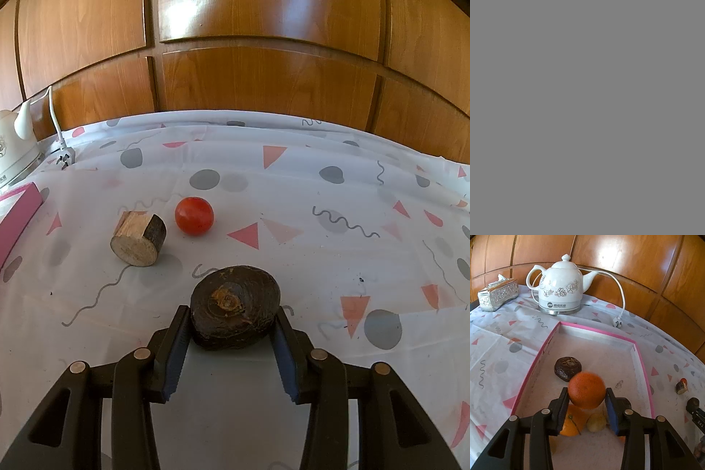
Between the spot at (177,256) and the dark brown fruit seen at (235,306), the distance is 69mm.
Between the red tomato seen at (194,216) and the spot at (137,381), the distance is 118mm.
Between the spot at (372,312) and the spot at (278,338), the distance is 77mm.
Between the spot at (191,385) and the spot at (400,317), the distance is 141mm.
